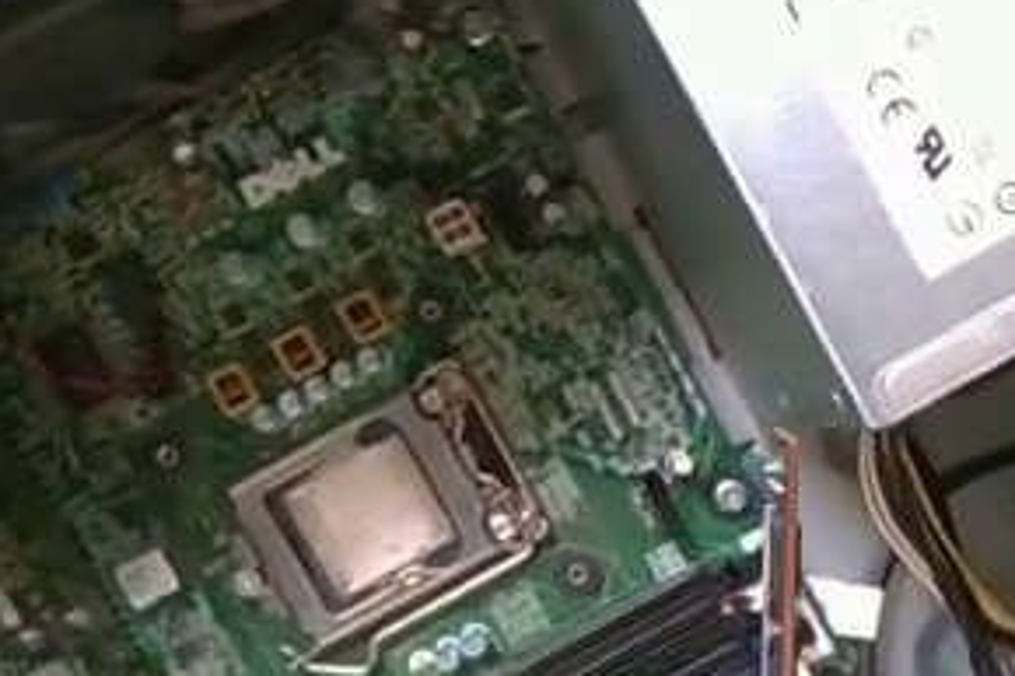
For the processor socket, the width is 6.7 cm.
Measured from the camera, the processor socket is 34.3 cm away.
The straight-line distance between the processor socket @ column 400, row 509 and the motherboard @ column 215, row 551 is 4.9 cm.
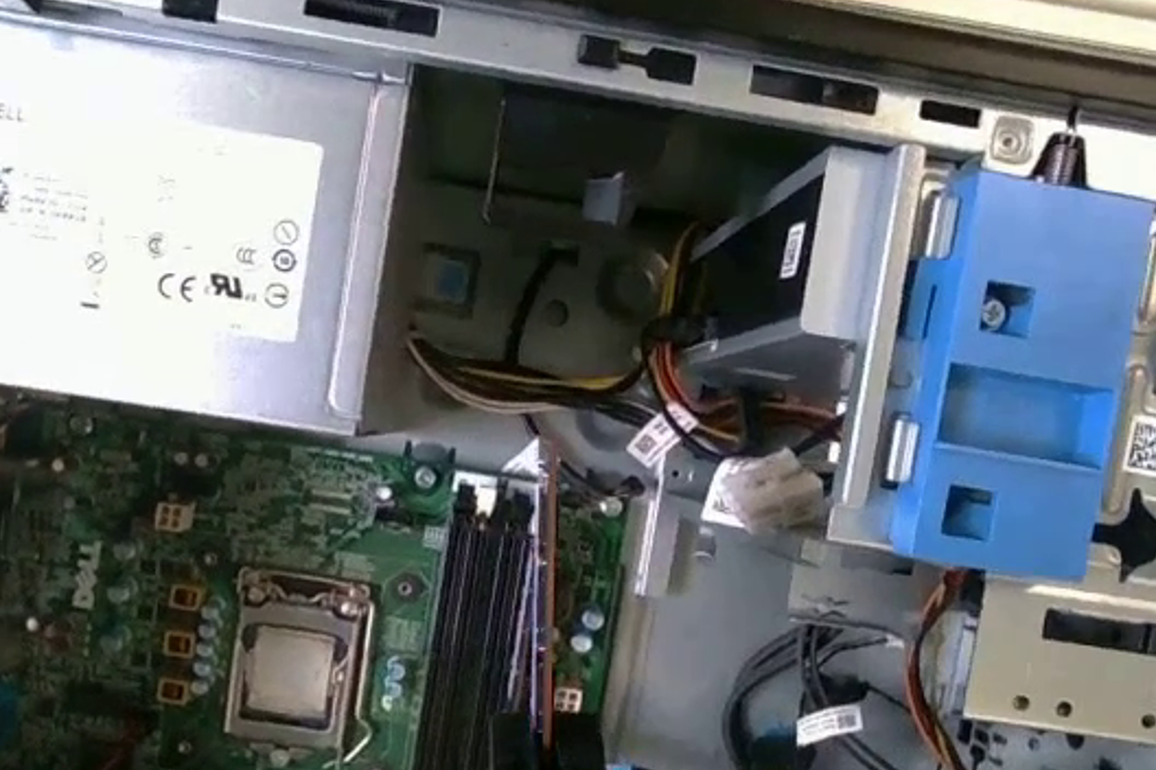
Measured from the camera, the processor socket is 33.1 cm away.
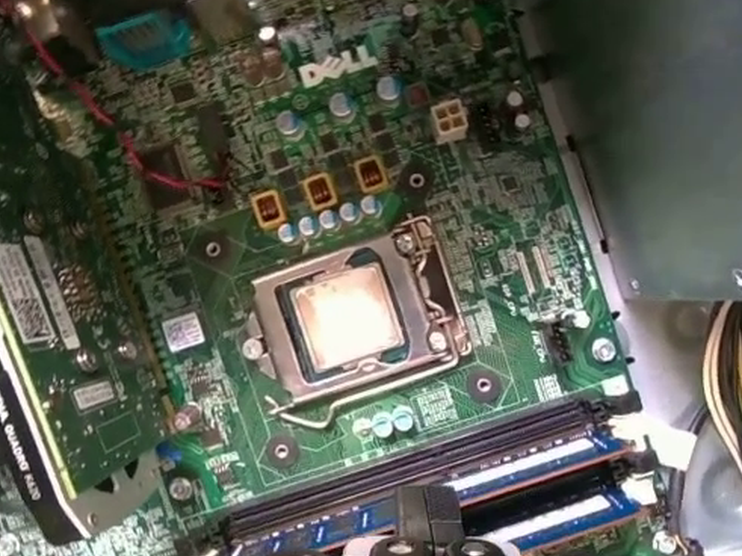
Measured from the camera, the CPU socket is 20.5 cm away.
